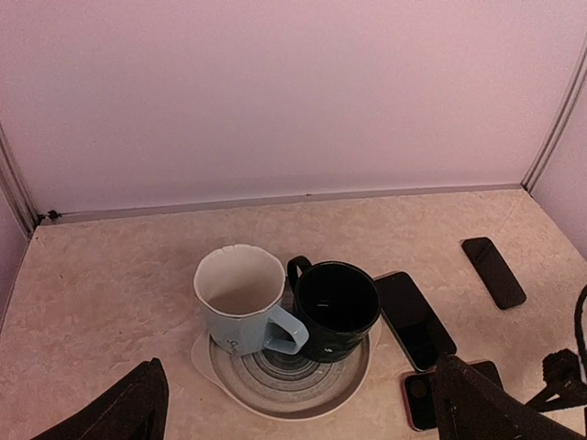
(1) If the frame were rotated by two half-turns, where would the black mug at pixel <335, 293> sit relative to the light blue mug at pixel <239, 280>, left or right?
Solution: Right
(2) If this photo were mirrored left-to-right, would the black mug at pixel <335, 293> then appear to the right of the light blue mug at pixel <239, 280>?
Solution: No
